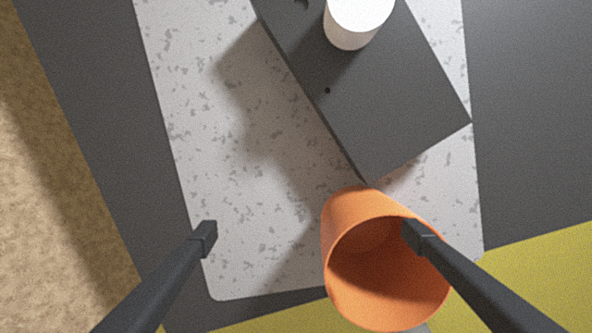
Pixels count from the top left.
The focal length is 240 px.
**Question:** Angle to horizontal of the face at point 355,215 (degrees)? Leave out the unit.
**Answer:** 89

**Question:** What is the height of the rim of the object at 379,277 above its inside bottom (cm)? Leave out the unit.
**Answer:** 10.7

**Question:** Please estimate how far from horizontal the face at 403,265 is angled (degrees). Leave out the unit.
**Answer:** 88

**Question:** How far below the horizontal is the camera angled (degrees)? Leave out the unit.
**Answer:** 81

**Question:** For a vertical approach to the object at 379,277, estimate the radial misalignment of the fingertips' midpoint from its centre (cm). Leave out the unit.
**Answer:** 7.3

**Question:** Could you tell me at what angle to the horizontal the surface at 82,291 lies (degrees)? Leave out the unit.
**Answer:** 90

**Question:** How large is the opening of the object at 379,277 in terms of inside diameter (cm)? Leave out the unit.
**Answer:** 8.8

